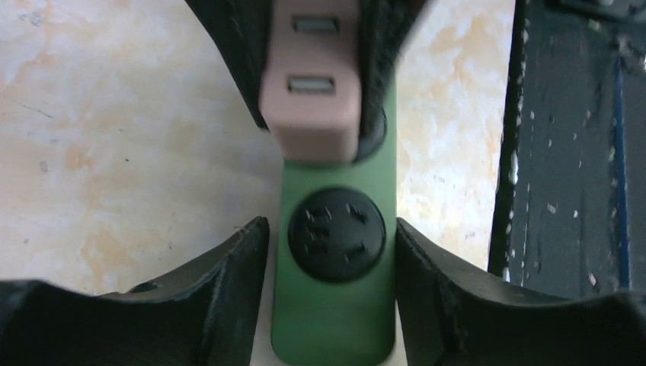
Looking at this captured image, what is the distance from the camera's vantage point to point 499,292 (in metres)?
0.069

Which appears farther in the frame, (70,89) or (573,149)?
(573,149)

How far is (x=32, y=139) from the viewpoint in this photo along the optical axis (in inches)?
6.16

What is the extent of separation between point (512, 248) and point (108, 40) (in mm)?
241

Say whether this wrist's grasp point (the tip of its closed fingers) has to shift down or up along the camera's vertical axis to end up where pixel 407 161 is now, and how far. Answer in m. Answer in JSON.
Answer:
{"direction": "up", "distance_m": 0.031}

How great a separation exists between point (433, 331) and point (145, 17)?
8.29 inches

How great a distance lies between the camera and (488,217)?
172 mm

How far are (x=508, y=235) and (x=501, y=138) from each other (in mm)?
56

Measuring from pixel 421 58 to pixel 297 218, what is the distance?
5.31 inches

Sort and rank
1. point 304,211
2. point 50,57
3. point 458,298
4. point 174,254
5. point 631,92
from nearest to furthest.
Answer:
point 458,298 < point 304,211 < point 174,254 < point 50,57 < point 631,92

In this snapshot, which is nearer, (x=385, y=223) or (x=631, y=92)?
(x=385, y=223)

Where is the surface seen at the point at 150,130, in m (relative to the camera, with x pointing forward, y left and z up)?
(0.165, 0.090, 0.026)

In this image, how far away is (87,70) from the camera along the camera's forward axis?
6.71 inches

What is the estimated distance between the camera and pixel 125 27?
18.1 centimetres

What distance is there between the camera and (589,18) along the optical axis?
0.719 feet

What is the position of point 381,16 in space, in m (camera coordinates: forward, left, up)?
(0.067, -0.011, 0.034)

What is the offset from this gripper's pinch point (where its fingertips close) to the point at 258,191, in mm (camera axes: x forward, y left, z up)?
(13, 34, 15)

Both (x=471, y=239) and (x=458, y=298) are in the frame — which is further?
(x=471, y=239)

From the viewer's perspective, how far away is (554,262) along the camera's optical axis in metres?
0.167

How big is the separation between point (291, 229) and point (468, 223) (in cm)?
9.9

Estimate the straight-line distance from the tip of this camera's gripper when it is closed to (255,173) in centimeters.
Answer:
4.6

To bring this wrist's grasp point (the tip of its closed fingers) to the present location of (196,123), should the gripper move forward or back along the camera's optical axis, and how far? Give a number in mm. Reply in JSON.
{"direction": "forward", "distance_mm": 20}

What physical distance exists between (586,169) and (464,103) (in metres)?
0.078

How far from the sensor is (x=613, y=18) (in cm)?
21.9

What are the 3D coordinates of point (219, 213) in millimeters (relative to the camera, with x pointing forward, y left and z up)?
(157, 52, -15)

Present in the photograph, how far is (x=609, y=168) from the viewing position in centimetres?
18.6

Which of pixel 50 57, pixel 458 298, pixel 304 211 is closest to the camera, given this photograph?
pixel 458 298
